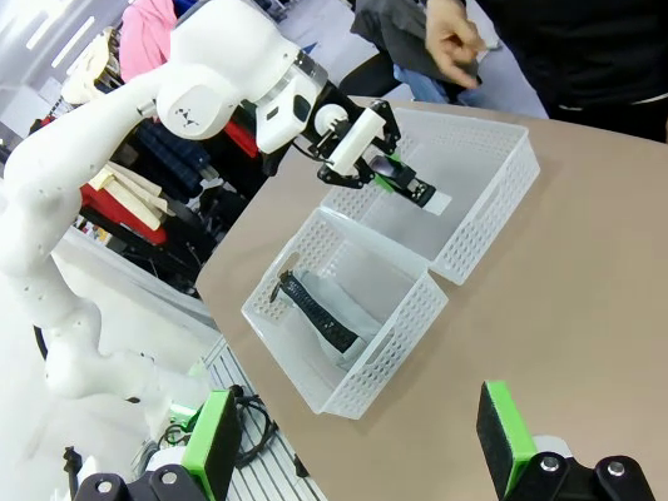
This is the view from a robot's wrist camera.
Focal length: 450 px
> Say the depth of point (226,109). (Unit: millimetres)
500
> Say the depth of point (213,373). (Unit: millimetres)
1092
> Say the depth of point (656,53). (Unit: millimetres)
469
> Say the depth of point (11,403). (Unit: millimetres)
1530
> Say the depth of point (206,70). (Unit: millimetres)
467
